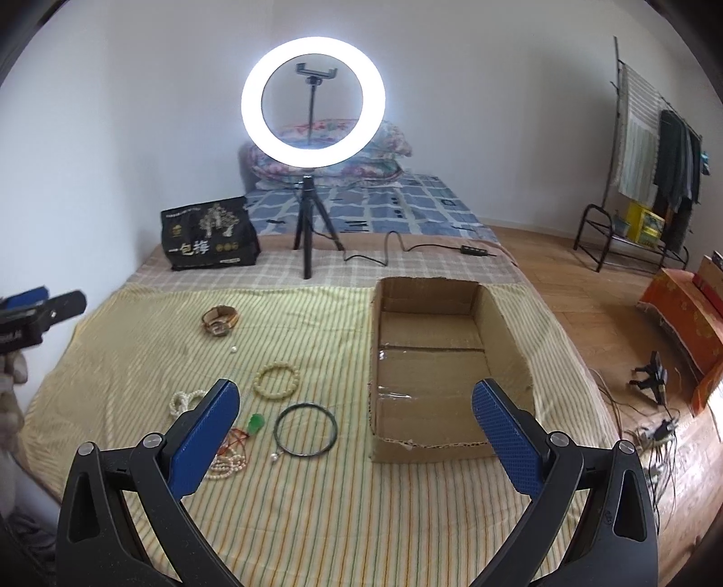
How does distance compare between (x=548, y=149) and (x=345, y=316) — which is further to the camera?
(x=548, y=149)

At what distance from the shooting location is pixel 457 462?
0.243 m

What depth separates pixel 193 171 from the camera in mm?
782

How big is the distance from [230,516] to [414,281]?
0.391m

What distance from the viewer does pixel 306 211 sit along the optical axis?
527 mm

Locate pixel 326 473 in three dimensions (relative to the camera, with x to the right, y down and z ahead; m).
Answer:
(-0.029, 0.175, 0.241)

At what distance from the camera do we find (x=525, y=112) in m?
1.224

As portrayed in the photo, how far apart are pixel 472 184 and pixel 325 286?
1.543 m

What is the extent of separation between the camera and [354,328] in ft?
1.362

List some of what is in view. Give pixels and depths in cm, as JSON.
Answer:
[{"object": "cardboard box", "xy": [384, 361], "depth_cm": 35.8}, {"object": "striped yellow cloth", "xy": [316, 496], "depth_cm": 22.0}]

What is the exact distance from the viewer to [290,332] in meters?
0.414

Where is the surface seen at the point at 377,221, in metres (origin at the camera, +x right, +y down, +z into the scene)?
(0.066, -0.244, 0.836)

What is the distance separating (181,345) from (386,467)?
0.349 meters

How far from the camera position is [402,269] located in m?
0.564

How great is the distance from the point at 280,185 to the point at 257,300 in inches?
36.01

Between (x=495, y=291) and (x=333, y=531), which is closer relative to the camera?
(x=333, y=531)

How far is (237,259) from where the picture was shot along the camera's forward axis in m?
0.573

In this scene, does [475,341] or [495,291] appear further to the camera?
[495,291]
